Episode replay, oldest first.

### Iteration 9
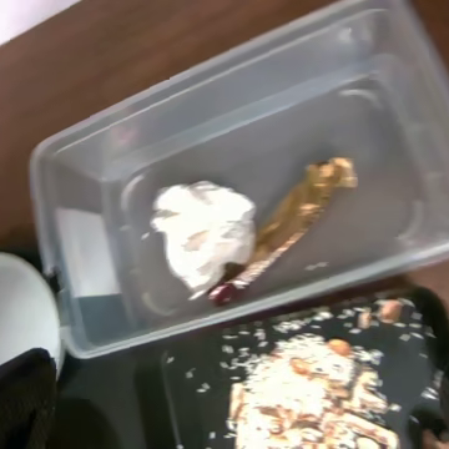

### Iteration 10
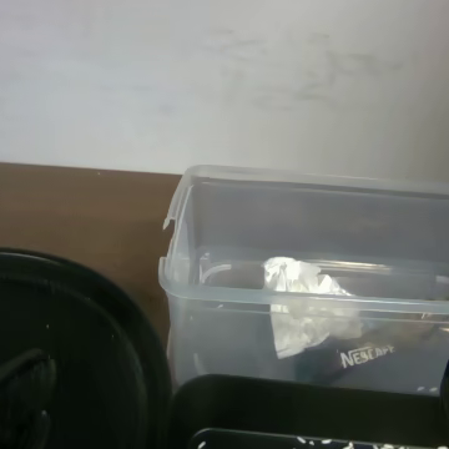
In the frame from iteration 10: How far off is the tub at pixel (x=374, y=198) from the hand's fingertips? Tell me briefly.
The separation between the fingertips and the tub at pixel (x=374, y=198) measures 33.2 centimeters.

